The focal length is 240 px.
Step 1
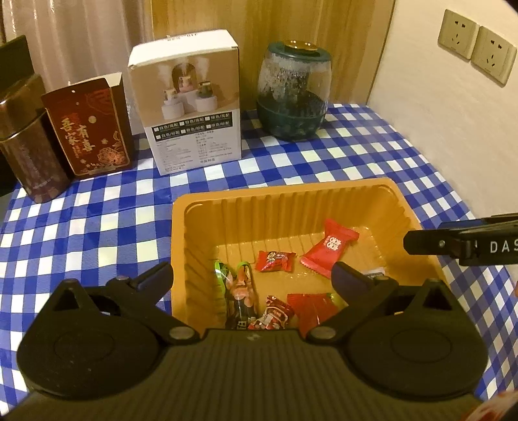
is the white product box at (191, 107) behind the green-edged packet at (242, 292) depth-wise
yes

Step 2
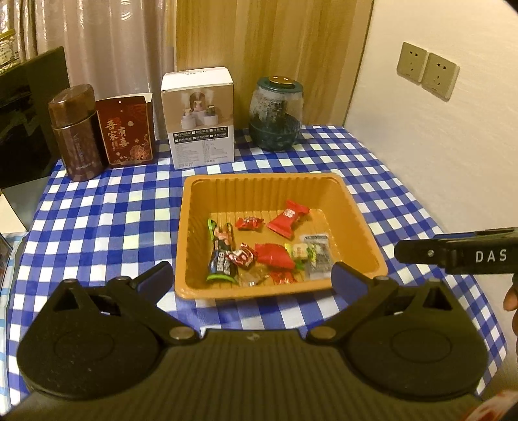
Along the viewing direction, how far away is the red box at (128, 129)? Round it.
17 inches

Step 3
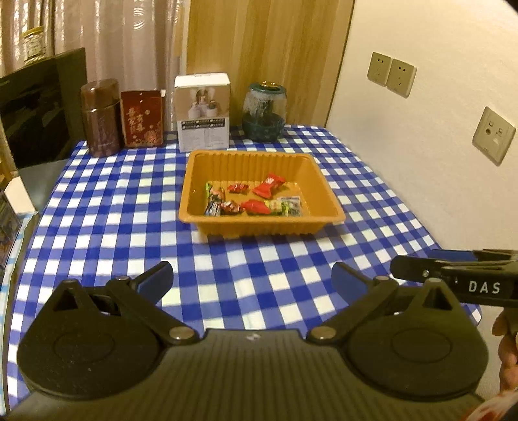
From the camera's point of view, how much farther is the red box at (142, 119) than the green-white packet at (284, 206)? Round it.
4 inches

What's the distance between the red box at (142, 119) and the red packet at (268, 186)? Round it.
15 inches

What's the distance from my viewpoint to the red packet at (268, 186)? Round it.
20 inches

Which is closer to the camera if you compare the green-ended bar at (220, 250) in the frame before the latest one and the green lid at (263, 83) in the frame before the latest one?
the green-ended bar

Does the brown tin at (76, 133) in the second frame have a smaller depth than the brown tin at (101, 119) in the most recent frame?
yes

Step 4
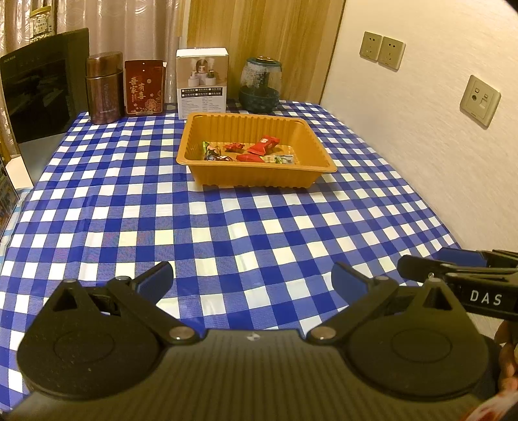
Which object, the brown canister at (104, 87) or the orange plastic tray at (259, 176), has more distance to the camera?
the brown canister

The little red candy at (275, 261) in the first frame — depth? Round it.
10 inches

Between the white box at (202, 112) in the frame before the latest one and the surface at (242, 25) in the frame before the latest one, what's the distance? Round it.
12 inches

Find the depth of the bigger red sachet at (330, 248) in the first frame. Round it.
10 inches

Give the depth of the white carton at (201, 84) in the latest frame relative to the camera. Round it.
22 inches

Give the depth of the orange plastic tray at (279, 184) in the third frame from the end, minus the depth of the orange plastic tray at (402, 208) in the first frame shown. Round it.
6 inches

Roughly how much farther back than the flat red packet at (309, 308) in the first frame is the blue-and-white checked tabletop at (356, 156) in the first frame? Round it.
8 inches

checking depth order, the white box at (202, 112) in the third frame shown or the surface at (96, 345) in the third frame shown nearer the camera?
the surface at (96, 345) in the third frame shown

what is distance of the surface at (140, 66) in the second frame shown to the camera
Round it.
43 inches

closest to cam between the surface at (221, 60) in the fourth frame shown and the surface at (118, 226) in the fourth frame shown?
the surface at (118, 226) in the fourth frame shown

